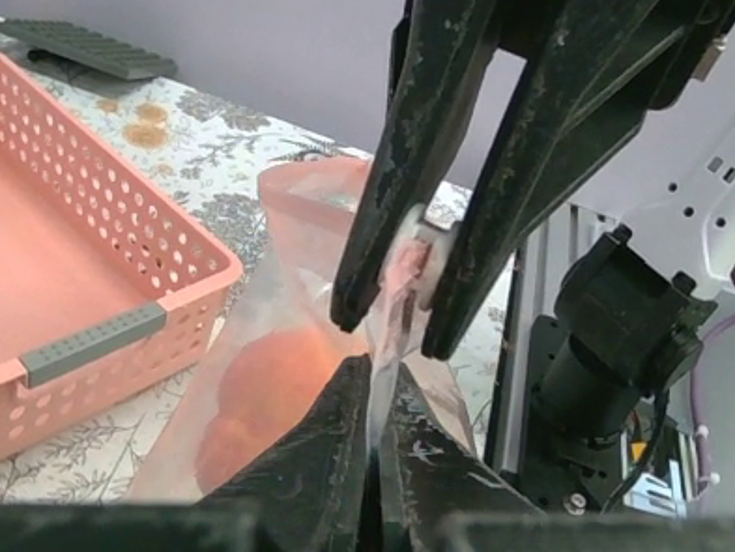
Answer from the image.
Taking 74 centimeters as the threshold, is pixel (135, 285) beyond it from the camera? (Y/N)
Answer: N
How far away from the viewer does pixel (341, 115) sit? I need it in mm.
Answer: 835 millimeters
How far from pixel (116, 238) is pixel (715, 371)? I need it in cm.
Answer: 49.1 centimeters
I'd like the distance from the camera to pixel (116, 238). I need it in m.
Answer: 0.555 meters
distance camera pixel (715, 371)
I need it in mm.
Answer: 670 millimeters
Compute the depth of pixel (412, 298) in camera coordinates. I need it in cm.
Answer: 12.6 centimeters
